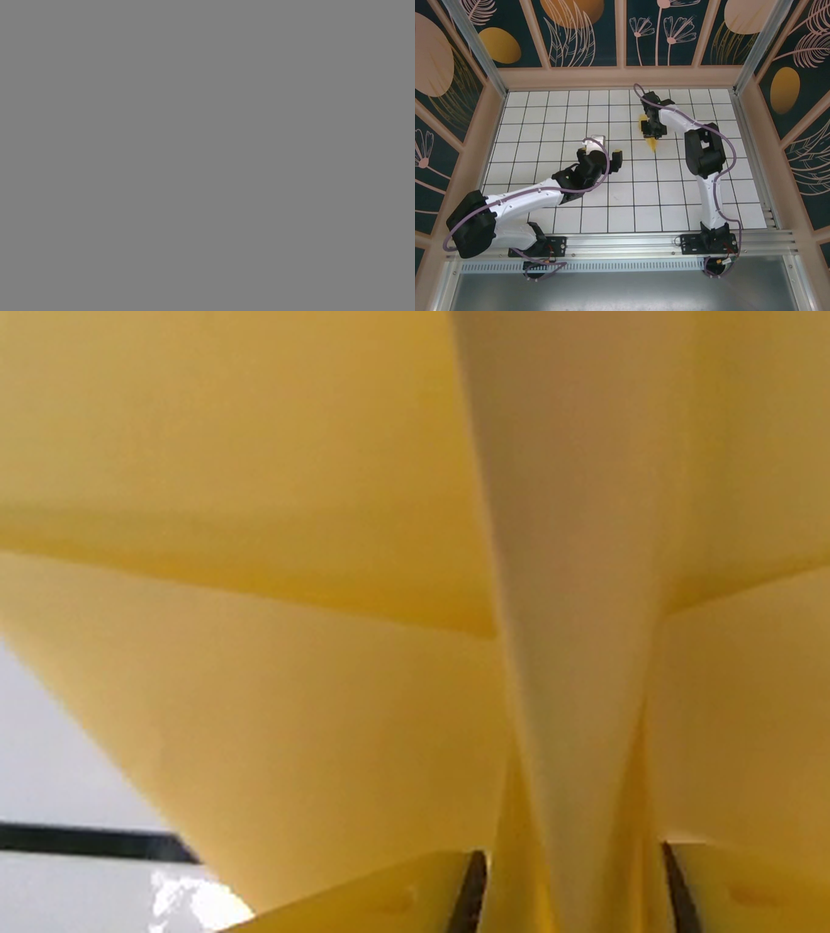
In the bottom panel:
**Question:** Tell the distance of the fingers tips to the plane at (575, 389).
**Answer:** 4.9 centimeters

